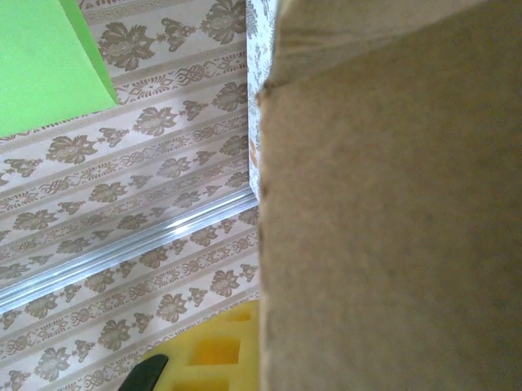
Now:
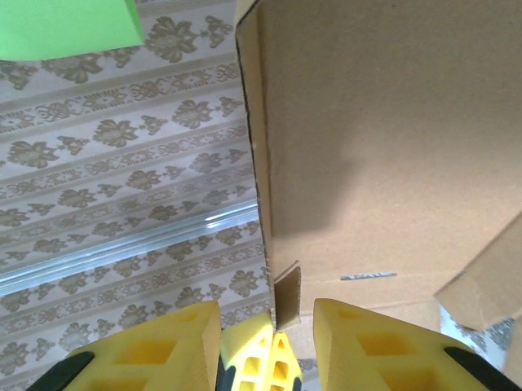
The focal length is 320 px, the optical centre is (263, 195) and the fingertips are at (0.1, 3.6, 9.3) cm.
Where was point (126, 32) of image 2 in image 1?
[99, 99]
